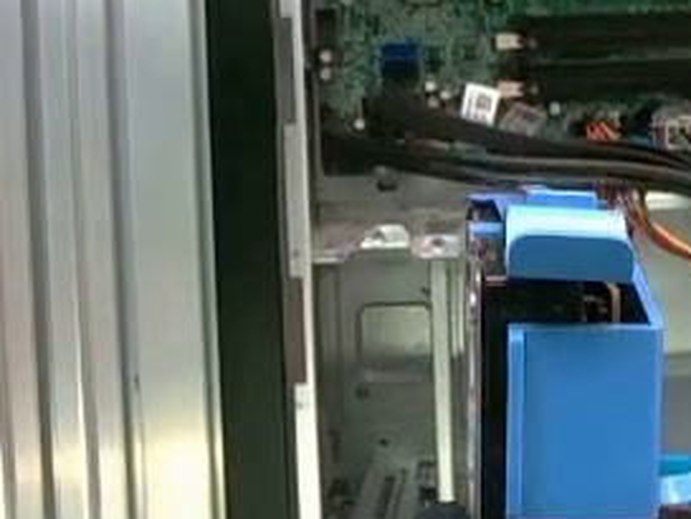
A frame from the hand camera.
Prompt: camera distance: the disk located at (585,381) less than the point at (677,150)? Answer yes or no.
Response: yes

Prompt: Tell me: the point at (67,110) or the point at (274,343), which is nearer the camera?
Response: the point at (274,343)

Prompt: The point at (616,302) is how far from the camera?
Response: 13.0 cm

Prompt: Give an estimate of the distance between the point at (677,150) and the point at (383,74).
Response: 13.0 cm

